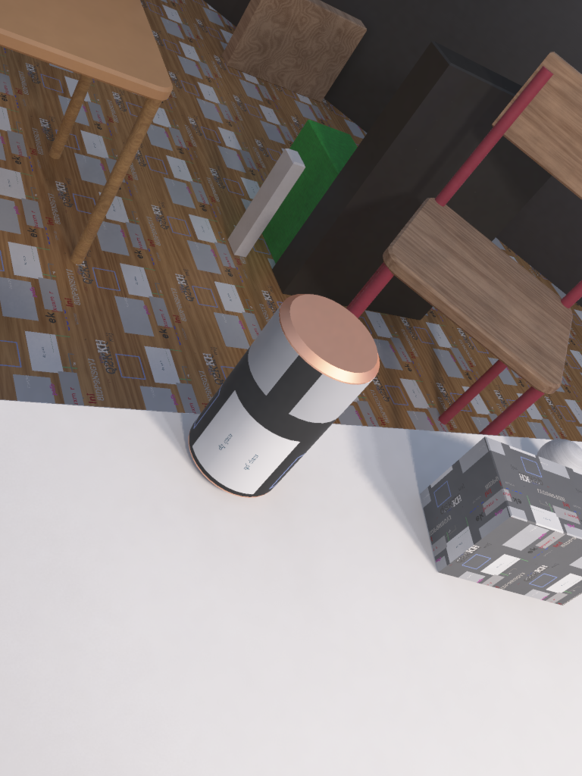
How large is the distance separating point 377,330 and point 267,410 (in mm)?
1828

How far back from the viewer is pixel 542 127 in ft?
5.48

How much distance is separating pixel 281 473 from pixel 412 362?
1.79 metres

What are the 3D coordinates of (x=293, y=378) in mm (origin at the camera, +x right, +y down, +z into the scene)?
(1, -5, 417)

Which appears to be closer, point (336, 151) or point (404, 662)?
point (404, 662)

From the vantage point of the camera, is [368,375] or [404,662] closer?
[368,375]

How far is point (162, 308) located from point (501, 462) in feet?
4.44

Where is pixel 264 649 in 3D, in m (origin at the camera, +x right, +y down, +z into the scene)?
(-0.014, 0.142, 0.424)

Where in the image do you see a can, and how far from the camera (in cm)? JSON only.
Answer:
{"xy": [283, 395], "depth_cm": 42.5}

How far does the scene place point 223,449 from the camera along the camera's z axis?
1.510 feet

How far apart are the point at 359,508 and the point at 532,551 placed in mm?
119

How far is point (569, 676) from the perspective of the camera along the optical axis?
1.779ft

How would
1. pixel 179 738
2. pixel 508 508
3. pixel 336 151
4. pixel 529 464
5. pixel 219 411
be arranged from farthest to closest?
1. pixel 336 151
2. pixel 529 464
3. pixel 508 508
4. pixel 219 411
5. pixel 179 738

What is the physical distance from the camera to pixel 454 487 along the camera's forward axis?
55.1cm

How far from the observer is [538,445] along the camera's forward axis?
2.387ft

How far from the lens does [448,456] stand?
63.7 cm

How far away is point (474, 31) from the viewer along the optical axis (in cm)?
289.1

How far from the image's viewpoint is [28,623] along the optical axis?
36.4 cm
